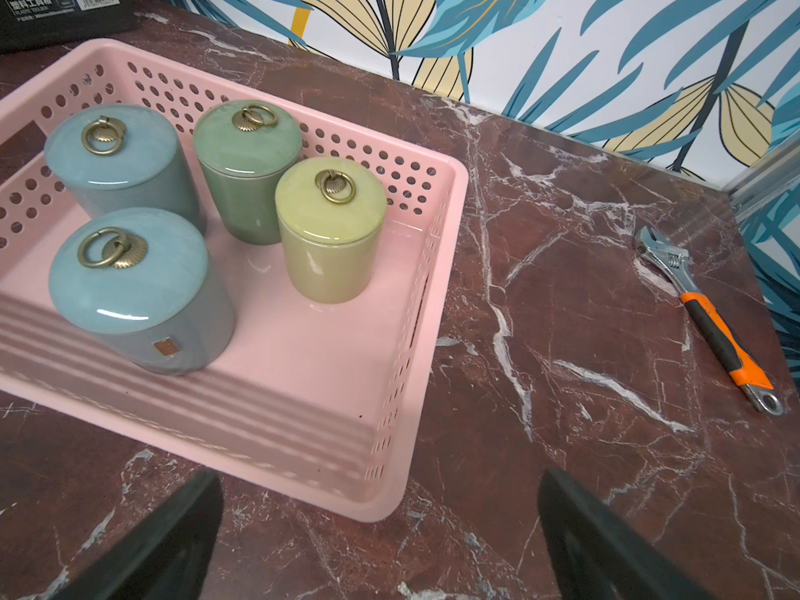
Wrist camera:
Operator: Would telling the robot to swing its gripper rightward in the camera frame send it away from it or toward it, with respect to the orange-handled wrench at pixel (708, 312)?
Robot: toward it
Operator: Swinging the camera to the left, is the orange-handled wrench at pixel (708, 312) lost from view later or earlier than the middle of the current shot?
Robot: earlier
